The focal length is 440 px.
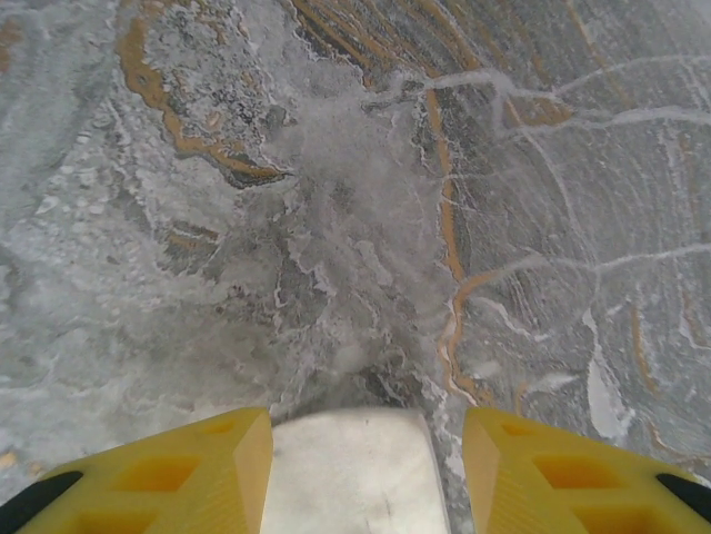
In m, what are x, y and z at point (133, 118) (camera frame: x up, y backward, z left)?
(0.033, -0.094, 0.050)

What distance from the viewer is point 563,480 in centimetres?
7.2

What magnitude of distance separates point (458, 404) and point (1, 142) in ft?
0.40

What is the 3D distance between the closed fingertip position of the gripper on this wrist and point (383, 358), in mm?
24

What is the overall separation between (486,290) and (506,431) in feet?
0.15

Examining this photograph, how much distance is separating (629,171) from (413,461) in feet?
0.33

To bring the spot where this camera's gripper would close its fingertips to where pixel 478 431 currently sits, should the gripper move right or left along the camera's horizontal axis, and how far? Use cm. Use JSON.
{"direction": "right", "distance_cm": 2.1}

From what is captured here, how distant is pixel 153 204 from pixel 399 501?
9.9 cm

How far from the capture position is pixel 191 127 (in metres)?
0.10

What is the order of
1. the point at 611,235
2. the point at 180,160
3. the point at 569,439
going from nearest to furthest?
1. the point at 569,439
2. the point at 180,160
3. the point at 611,235

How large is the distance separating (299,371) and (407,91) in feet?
0.24

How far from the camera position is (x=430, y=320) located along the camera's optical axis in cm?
11.5

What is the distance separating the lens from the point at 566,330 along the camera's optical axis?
0.12 meters

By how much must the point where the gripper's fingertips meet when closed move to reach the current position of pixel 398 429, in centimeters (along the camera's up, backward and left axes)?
(-0.8, -2.3, -0.9)

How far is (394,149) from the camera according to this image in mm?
108

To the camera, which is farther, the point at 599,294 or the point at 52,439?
the point at 599,294

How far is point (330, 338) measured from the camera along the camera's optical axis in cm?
10.9

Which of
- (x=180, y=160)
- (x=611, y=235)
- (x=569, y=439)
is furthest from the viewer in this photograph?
(x=611, y=235)

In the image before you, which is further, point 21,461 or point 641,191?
point 641,191

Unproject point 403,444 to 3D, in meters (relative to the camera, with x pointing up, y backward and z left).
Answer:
(-0.048, -0.117, -0.012)

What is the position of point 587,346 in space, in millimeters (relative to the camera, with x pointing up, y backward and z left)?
(-23, -126, -66)

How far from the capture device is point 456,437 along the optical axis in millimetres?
121

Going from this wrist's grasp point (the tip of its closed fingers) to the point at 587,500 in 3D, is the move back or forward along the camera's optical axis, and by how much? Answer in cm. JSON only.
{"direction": "back", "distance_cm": 3.5}

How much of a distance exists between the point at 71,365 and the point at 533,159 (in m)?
0.12

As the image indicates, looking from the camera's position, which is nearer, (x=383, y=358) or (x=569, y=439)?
(x=569, y=439)

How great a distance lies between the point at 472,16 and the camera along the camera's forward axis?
108 millimetres

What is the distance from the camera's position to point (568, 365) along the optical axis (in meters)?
0.13
